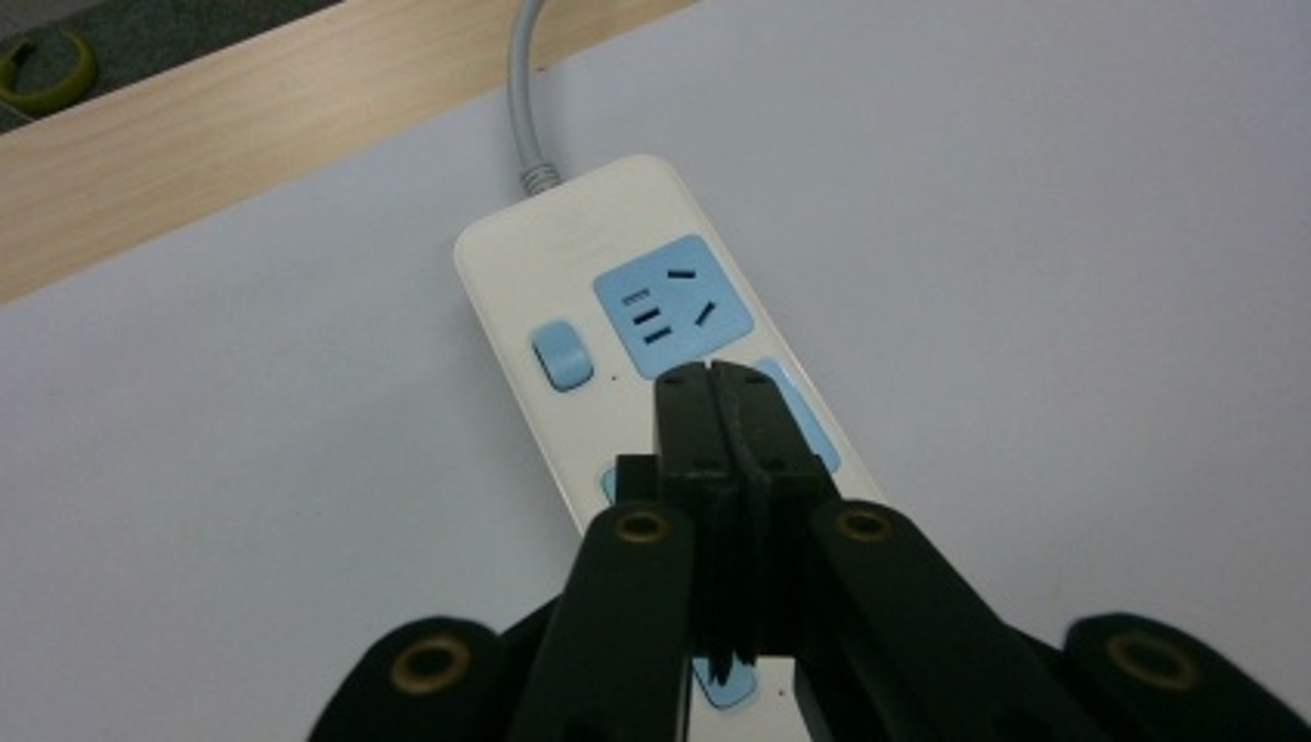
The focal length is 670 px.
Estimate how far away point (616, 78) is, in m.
0.249
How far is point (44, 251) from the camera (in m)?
0.244
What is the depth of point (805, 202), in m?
0.231
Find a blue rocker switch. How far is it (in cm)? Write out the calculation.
Location: (558, 357)
Edges: (548, 326), (577, 384)
Size in pixels = sqrt((577 - 548)^2 + (384 - 326)^2) = 65 px
Actual size ≈ 1.8 cm
Depth = focal length * actual size / size in pixels = 670 * 1.8 / 65 = 18.6 cm
